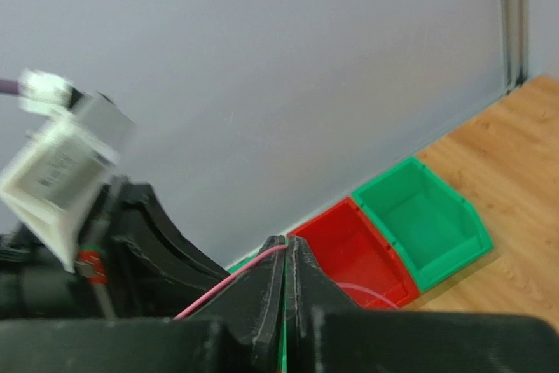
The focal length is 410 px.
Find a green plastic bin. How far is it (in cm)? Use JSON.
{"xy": [427, 219], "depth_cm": 66.1}
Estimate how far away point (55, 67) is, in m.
0.530
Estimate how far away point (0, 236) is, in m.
0.231
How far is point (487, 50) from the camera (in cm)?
75.9
